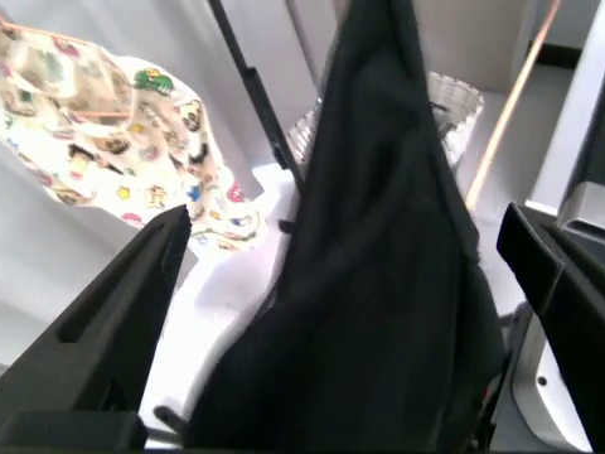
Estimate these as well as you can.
Which is the more distant of the point at column 217, row 279 and the point at column 139, row 164? the point at column 217, row 279
Who is nearer to the camera, the point at column 295, row 110 or the point at column 93, row 102? the point at column 93, row 102
Which object lies further away from the lens, the point at column 276, row 59 or the point at column 0, row 331? the point at column 276, row 59
What's the 3D distance the point at column 139, row 164 to the point at column 217, row 279 (feet)? 2.7 feet
how far the point at column 295, row 110 from the point at column 0, row 331
[feet] 3.9 feet
Could you tell me how far apart the point at column 159, row 385 and the point at column 276, row 59 really are (feet)? 3.8 feet
